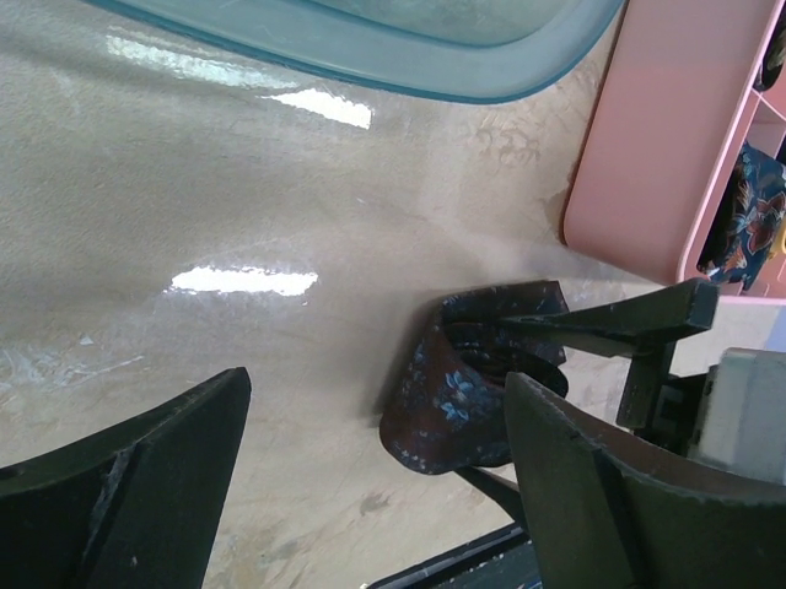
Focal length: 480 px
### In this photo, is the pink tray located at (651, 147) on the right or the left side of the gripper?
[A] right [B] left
[A]

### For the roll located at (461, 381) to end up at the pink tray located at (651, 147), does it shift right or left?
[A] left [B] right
[B]

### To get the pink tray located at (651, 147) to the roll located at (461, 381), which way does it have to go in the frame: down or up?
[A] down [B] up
[A]

